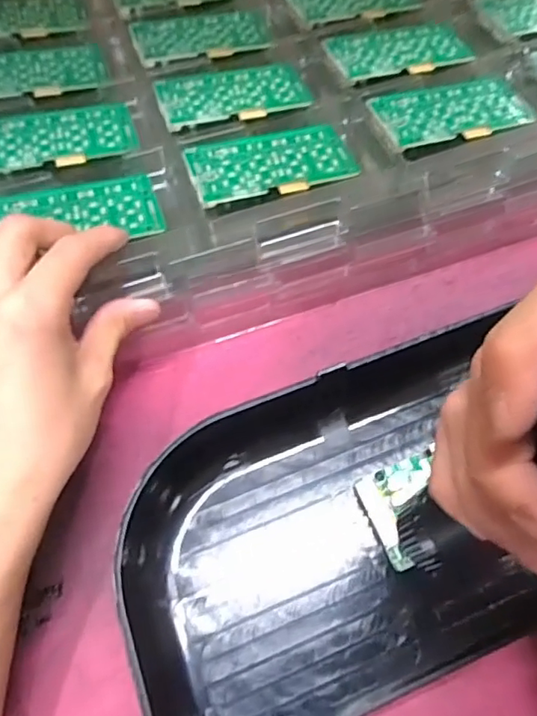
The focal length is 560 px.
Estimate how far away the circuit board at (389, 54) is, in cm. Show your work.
Opposite edges: (332, 62), (463, 40)
Physical size ≈ 9.0 cm
Size in the image = √((463 - 332)² + (62 - 40)²) = 133 px
Depth = focal length · physical size / size in the image = 560 · 9.0 / 133 = 37.9 cm
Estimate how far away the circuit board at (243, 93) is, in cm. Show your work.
Opposite edges: (159, 108), (304, 83)
Physical size ≈ 9.5 cm
Size in the image = √((304 - 159)² + (108 - 83)²) = 147 px
Depth = focal length · physical size / size in the image = 560 · 9.5 / 147 = 36.2 cm
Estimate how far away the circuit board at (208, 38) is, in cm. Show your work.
Opposite edges: (134, 47), (268, 25)
Physical size ≈ 9.5 cm
Size in the image = √((268 - 134)² + (47 - 25)²) = 136 px
Depth = focal length · physical size / size in the image = 560 · 9.5 / 136 = 39.1 cm
